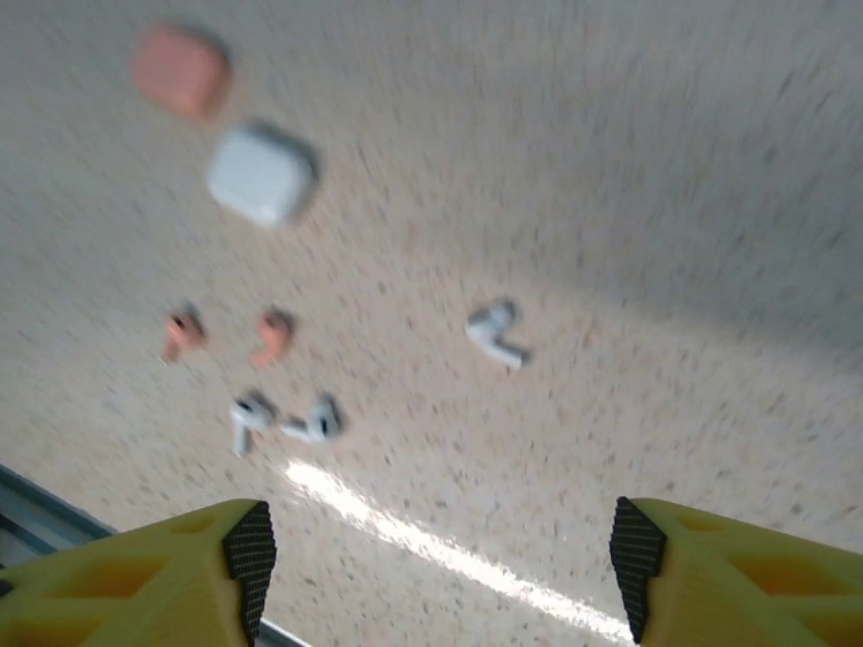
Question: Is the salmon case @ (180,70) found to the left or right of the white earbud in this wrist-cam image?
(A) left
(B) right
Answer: A

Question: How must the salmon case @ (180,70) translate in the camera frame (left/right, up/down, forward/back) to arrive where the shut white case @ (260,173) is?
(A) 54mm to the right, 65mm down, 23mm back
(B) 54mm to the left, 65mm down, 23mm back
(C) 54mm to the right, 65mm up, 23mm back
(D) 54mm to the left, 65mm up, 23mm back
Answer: A

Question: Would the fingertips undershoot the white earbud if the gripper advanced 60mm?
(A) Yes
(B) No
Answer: A

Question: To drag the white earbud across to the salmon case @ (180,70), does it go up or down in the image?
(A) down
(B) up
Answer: B

